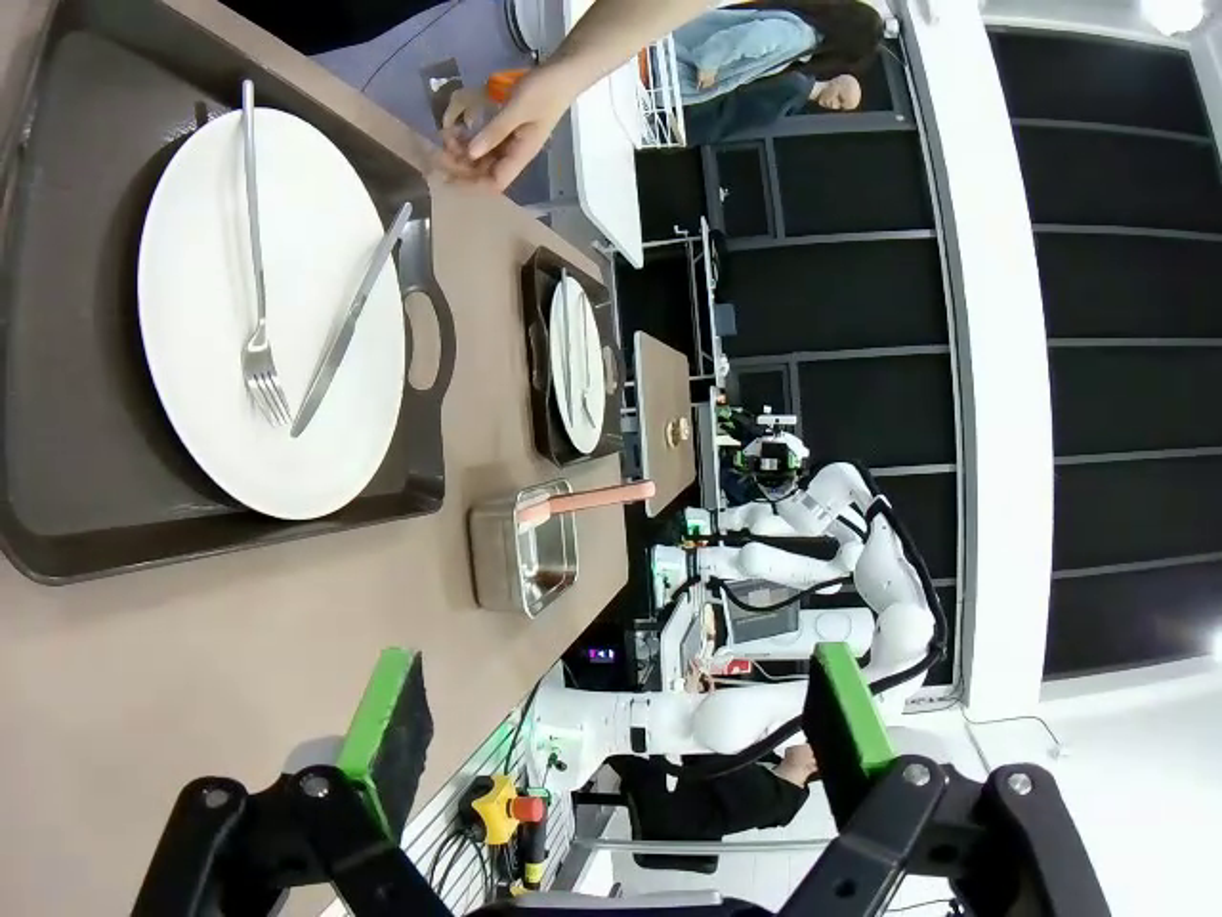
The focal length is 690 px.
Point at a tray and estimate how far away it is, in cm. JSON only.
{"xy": [104, 495], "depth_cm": 26.7}
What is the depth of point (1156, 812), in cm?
246.5
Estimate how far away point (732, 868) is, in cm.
286.7
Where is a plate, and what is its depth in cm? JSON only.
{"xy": [575, 344], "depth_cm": 98.3}
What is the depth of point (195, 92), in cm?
31.3
